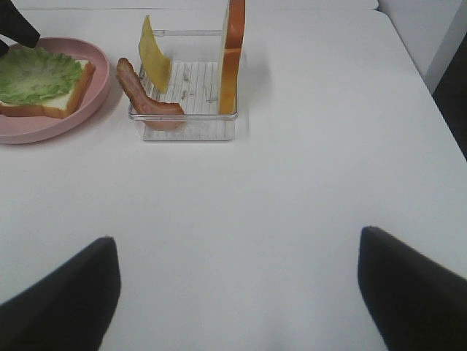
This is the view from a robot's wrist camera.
**A card covers exactly one half of the image, right or left. Which half must it be if the bacon is showing?**
right

**Turning the photo upside down by flipping it top to bottom, on which side would the bacon appear, left or right?**
left

